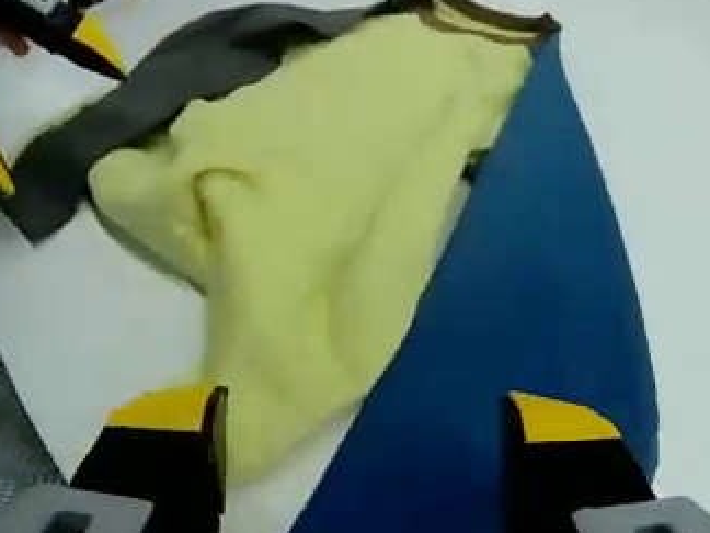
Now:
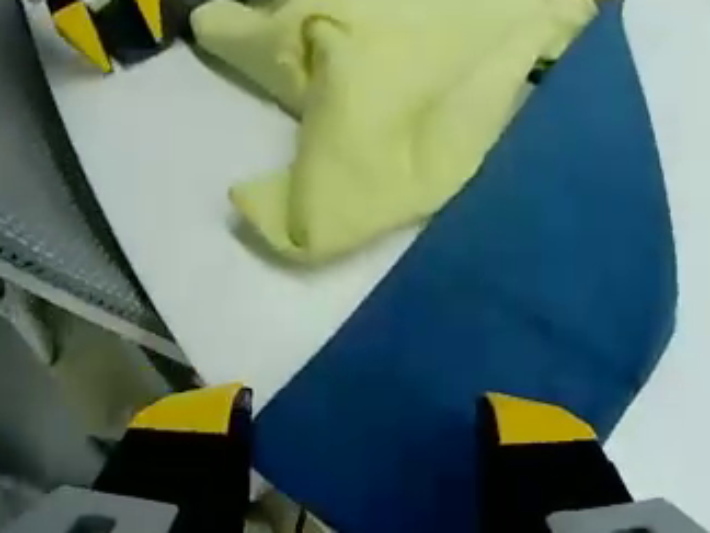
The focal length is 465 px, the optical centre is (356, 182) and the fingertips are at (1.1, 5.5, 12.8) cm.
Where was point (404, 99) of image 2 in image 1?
[319, 250]
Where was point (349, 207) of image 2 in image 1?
[258, 421]
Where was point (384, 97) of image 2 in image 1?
[295, 254]
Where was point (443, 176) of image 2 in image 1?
[369, 353]
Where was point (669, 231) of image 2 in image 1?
[637, 315]
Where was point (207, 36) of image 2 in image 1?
[106, 200]
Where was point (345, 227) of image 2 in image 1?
[258, 447]
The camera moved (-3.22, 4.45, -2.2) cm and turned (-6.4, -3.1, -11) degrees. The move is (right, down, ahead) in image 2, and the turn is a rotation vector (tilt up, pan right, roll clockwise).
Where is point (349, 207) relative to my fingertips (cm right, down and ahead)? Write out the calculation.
Same point in image 1: (258, 421)
Lens distortion: too large to triangulate
Estimated depth ~ 16.8 cm
Right of the camera = (x - centre x) * depth / focal length = (349 - 356) * 16.8 / 465 = -0.3 cm
Down from the camera = (y - centre y) * depth / focal length = (207 - 182) * 16.8 / 465 = 0.9 cm
Offset = (right, down, depth) - fingertips = (-0.3, 0.9, 16.8) - (1.1, 5.5, 12.8) = (-1.4, -4.6, 4.0) cm
Between the fingers? no
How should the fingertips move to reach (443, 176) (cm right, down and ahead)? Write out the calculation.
Same point in image 1: (369, 353)
Lens distortion: small
Without the rotation = (369, 353) rotated by (6.4, 3.1, 11) degrees = (366, 298)
Parallax in y = 298 - 176 = 122 px
Pixels from centre = 298 - 182 = 116 px
Depth = (focal length * move down - pixels from centre * move ahead) / parallax = (465 * 4.45 - 116 * (-2.2)) / 122 = (2069.25 - (-255.2)) / 122 = 2324.45 / 122 = 19.1 cm
Right of the camera = (x - centre x) * depth / focal length = (443 - 356) * 19.1 / 465 = 3.6 cm
Down from the camera = (y - centre y) * depth / focal length = (176 - 182) * 19.1 / 465 = -0.2 cm
Offset = (right, down, depth) - fingertips = (3.6, -0.2, 19.1) - (1.1, 5.5, 12.8) = (2.5, -5.7, 6.3) cm
Between the fingers? no
